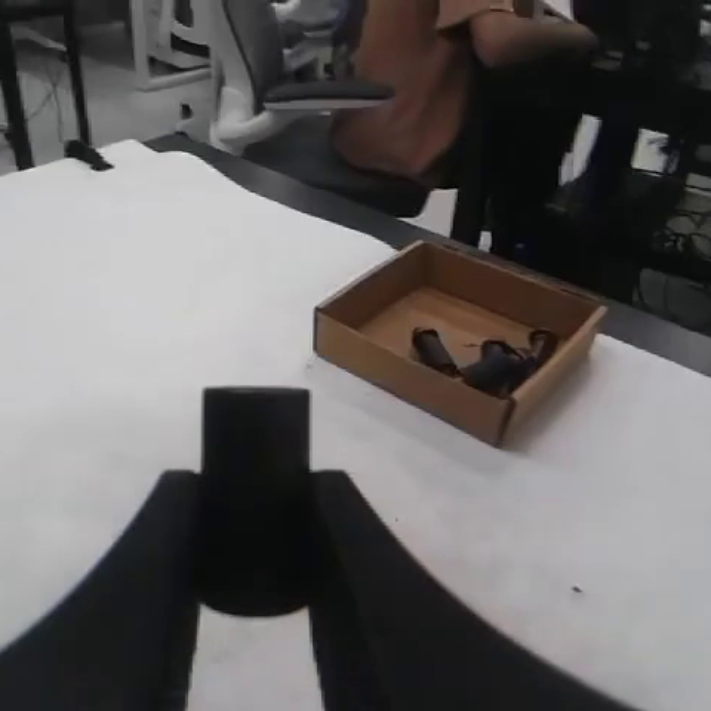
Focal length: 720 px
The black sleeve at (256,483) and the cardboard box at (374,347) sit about 16 inches from each other.
